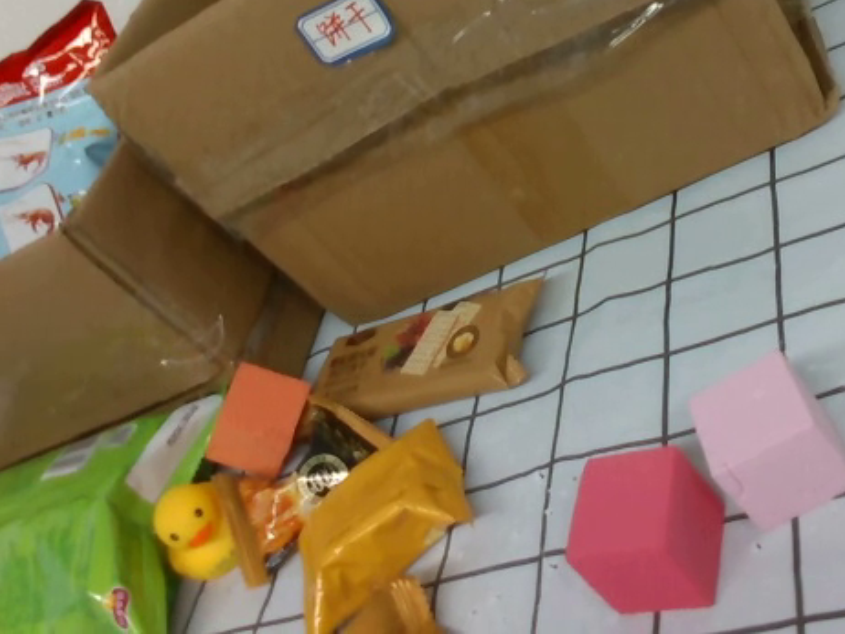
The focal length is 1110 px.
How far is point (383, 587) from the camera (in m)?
0.419
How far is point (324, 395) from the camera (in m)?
0.532
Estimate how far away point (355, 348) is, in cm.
54.6
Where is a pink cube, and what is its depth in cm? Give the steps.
Position in the image: (770, 439)
Edges: (730, 377), (807, 512)
Span in pixels = sqrt((807 - 730)**2 + (512 - 377)**2) = 155 px
Actual span ~ 4.8 cm
Depth = focal length * actual span / span in pixels = 1110 * 4.8 / 155 = 34.4 cm
